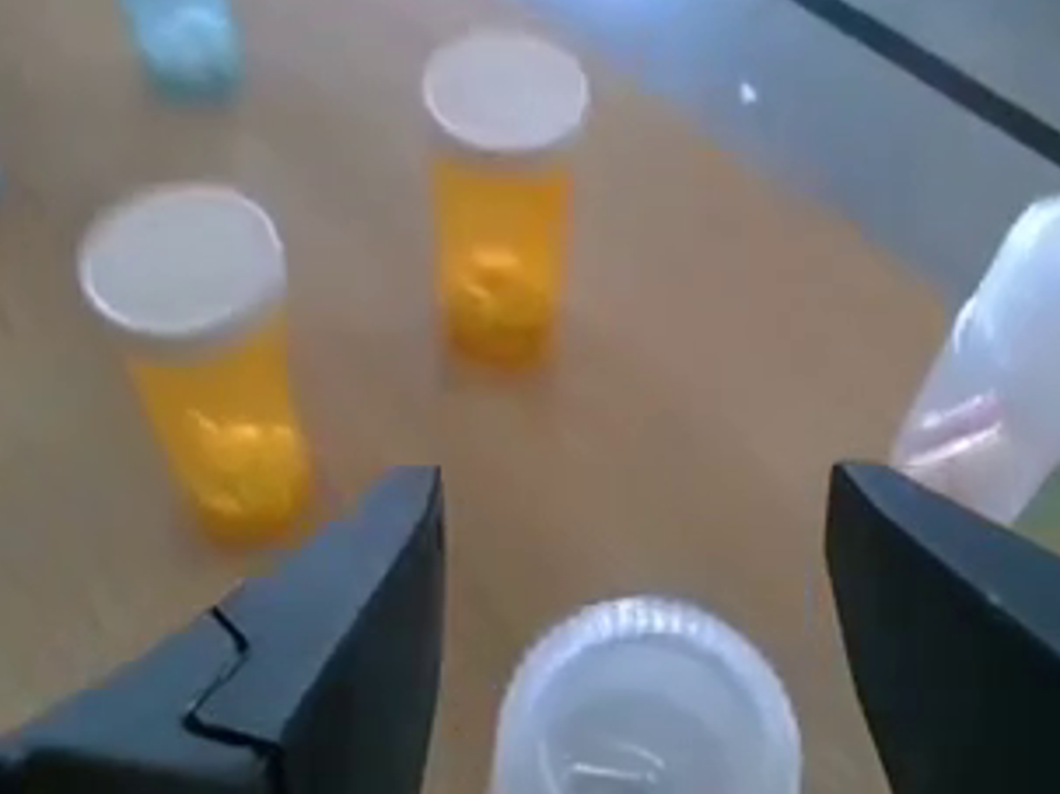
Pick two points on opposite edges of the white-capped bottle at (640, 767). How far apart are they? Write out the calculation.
Real span: about 3.1 cm
Opposite edges: (495, 767), (799, 767)
Span in pixels = 799 - 495 = 304 px
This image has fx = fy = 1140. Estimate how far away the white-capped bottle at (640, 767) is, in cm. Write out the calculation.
Depth = focal length * real span / span in pixels = 1140 * 3.1 / 304 = 11.6 cm
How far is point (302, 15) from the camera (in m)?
0.279
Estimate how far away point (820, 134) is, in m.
1.681
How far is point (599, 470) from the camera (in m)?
0.201
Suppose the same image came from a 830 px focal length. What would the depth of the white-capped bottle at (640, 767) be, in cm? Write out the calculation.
Depth = focal length * real span / span in pixels = 830 * 3.1 / 304 = 8.5 cm
